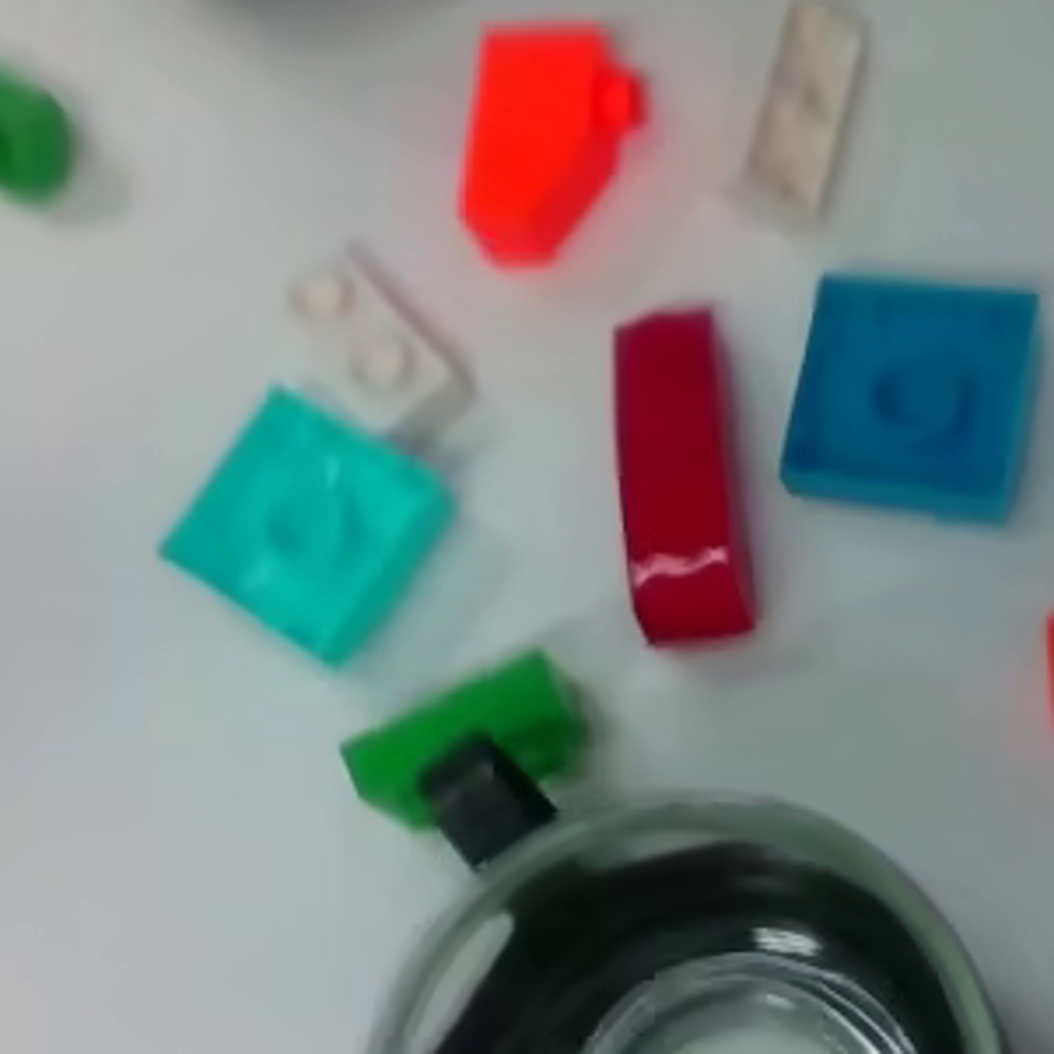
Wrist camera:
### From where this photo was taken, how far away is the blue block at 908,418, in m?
0.295m

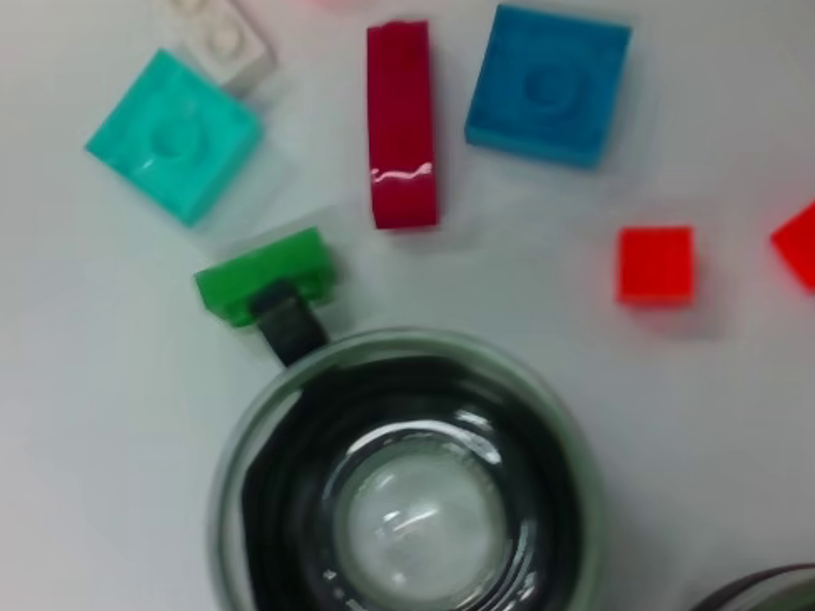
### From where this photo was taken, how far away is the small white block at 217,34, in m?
0.257m

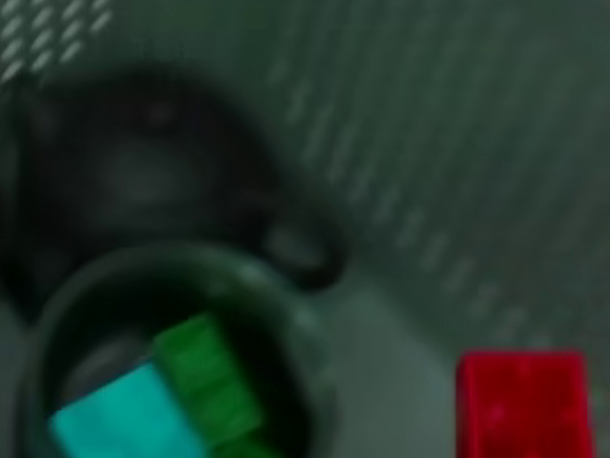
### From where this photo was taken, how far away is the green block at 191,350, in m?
0.358m

